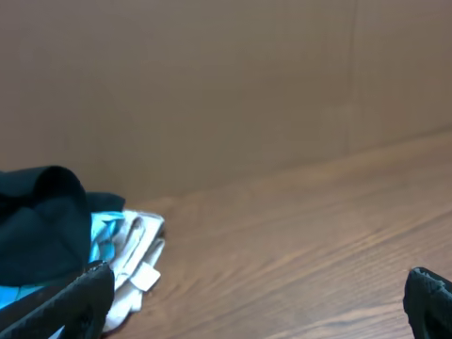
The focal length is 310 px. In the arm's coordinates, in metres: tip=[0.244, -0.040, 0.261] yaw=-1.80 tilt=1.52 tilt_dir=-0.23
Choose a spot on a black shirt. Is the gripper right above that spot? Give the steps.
Black shirt: pixel (16, 226)
Going straight down, the gripper lands: below the image
Error right in the image: about -0.265 m
Error up in the image: about 0.177 m
Image right, in the arm's axes = (cos(yaw), sin(yaw)) = (cos(-1.80), sin(-1.80)) = (-0.227, -0.974)
Image up, in the arm's axes = (-sin(yaw), cos(yaw)) = (0.974, -0.227)
Move = error right * image right + error up * image up = -0.265 * (-0.227, -0.974) + 0.177 * (0.974, -0.227) = (0.233, 0.218) m
New position = tip + move = (0.244, -0.040) + (0.233, 0.218) = (0.477, 0.178) m
Distance to move = sqrt(0.233^2 + 0.218^2) = 0.319 m
Lined up (within 0.02 m)? 0.319 >= 0.02, so no
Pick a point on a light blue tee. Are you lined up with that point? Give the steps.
Light blue tee: pixel (101, 234)
Going straight down, the gripper lands: below the image
Error right in the image: about -0.219 m
Error up in the image: about 0.227 m
Image right, in the arm's axes = (cos(yaw), sin(yaw)) = (cos(-1.80), sin(-1.80)) = (-0.227, -0.974)
Image up, in the arm's axes = (-sin(yaw), cos(yaw)) = (0.974, -0.227)
Move = error right * image right + error up * image up = -0.219 * (-0.227, -0.974) + 0.227 * (0.974, -0.227) = (0.271, 0.162) m
New position = tip + move = (0.244, -0.040) + (0.271, 0.162) = (0.515, 0.122) m
Distance to move = sqrt(0.271^2 + 0.162^2) = 0.316 m
Lined up (within 0.02 m)? 0.316 >= 0.02, so no
